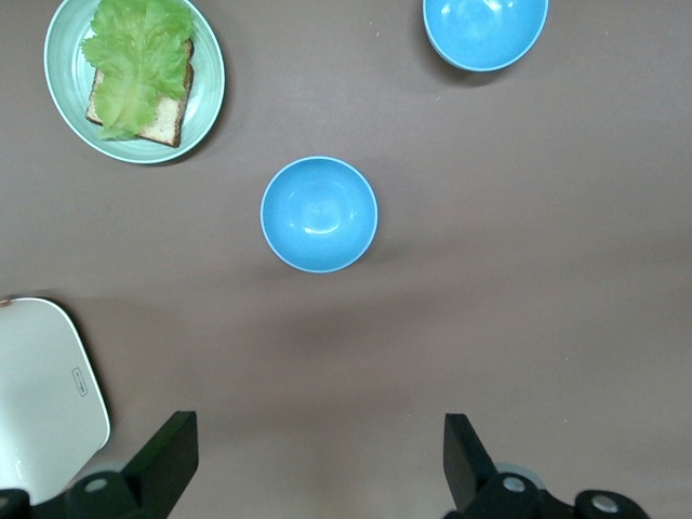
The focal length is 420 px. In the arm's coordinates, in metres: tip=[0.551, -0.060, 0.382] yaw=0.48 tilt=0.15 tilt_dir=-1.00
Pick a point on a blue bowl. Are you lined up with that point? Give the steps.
Blue bowl: pixel (318, 213)
Where the gripper would land: (336, 244)
Gap right in the picture: about -0.021 m
Gap up in the picture: about 0.038 m
Picture right, in the arm's axes = (cos(yaw), sin(yaw)) = (cos(0.48), sin(0.48)) = (0.887, 0.462)
Picture up, in the arm's axes = (-sin(yaw), cos(yaw)) = (-0.462, 0.887)
Move = gap right * picture right + gap up * picture up = -0.021 * (0.887, 0.462) + 0.038 * (-0.462, 0.887) = (-0.036, 0.024) m
New position = tip + move = (0.551, -0.060) + (-0.036, 0.024) = (0.515, -0.036) m
Distance to move = sqrt((-0.036)^2 + 0.024^2) = 0.043 m
Lined up (within 0.02 m)? 0.043 >= 0.02, so no
